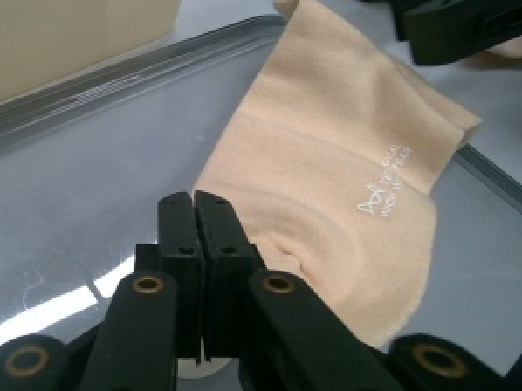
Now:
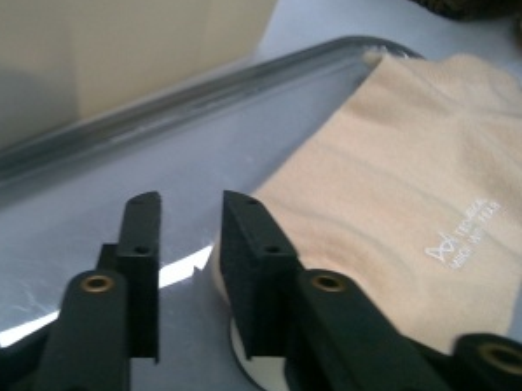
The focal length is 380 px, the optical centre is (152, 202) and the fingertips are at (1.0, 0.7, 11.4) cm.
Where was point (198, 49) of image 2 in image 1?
[103, 32]
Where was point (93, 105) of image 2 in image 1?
out of view
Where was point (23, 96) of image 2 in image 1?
out of view
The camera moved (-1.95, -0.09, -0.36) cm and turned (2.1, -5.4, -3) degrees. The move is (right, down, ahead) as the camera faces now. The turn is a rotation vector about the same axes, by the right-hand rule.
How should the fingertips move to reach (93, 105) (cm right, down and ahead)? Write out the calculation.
Same point in image 1: out of view, so can't triangulate
Estimated depth ≈ 15.2 cm
Right of the camera = (x - centre x) * depth / focal length = (93 - 152) * 15.2 / 380 = -2.4 cm
Down from the camera = (y - centre y) * depth / focal length = (105 - 202) * 15.2 / 380 = -3.9 cm
Offset = (right, down, depth) - fingertips = (-2.4, -3.9, 15.2) - (1.0, 0.7, 11.4) = (-3.4, -4.6, 3.8) cm
Is that point where the fingertips would close? no
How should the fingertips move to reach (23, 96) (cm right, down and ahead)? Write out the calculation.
Same point in image 1: out of view, so can't triangulate
Estimated depth ≈ 12.9 cm
Right of the camera = (x - centre x) * depth / focal length = (23 - 152) * 12.9 / 380 = -4.4 cm
Down from the camera = (y - centre y) * depth / focal length = (96 - 202) * 12.9 / 380 = -3.6 cm
Offset = (right, down, depth) - fingertips = (-4.4, -3.6, 12.9) - (1.0, 0.7, 11.4) = (-5.4, -4.3, 1.5) cm
Is that point where the fingertips would close? no
